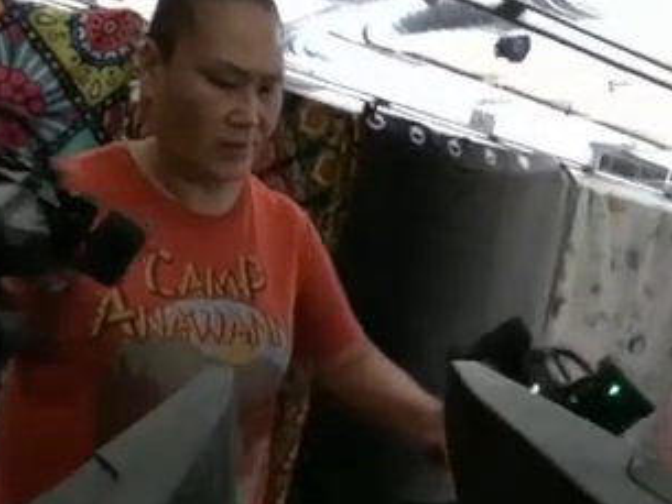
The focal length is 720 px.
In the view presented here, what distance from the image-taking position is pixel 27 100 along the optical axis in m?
1.78

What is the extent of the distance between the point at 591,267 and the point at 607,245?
10.8 cm

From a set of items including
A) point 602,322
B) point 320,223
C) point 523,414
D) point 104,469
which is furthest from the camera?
point 602,322

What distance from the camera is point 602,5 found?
11.690 feet

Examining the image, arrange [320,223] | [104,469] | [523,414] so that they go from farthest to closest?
[320,223]
[523,414]
[104,469]

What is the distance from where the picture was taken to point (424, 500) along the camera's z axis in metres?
2.85

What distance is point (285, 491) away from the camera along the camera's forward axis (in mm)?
2473

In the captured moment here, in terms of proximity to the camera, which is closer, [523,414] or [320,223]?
[523,414]

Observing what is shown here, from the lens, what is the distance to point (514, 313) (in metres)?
2.80

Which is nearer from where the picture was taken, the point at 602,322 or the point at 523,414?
the point at 523,414

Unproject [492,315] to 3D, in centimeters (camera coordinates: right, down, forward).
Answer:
(58.7, 24.3, 276.8)

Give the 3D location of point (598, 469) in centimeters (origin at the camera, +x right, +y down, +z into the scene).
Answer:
(2.7, 2.2, 7.5)

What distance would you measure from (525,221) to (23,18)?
6.138ft

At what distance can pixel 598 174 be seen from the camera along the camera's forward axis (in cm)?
291.6

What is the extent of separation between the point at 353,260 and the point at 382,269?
124mm

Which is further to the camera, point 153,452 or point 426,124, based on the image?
point 426,124

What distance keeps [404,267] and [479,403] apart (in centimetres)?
246.4

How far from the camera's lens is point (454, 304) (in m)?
2.70

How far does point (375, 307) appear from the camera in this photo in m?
2.52

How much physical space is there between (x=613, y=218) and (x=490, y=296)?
603 mm

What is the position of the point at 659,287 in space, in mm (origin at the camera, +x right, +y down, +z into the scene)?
(1310, 144, 3008)

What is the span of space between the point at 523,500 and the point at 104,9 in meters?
1.95

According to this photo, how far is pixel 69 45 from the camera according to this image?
5.905ft
